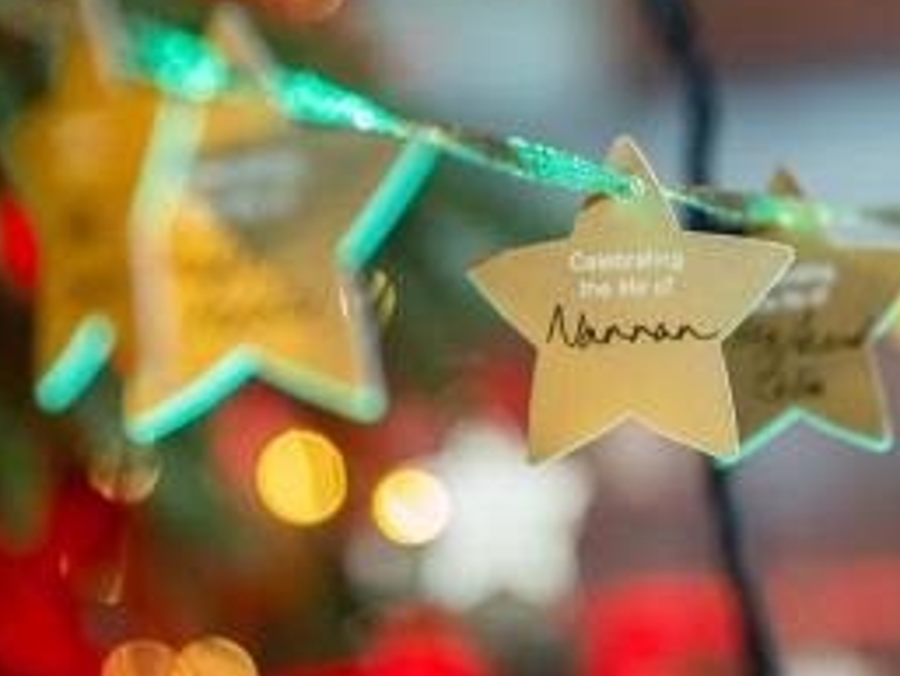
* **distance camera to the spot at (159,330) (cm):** 71
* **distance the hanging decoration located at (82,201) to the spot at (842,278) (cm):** 16
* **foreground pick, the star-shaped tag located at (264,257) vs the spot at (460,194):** star-shaped tag located at (264,257)
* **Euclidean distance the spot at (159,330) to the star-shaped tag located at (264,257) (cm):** 3
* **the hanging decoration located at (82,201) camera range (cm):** 74
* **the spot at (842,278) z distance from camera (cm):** 72
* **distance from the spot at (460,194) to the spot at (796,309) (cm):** 23
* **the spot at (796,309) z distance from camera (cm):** 71
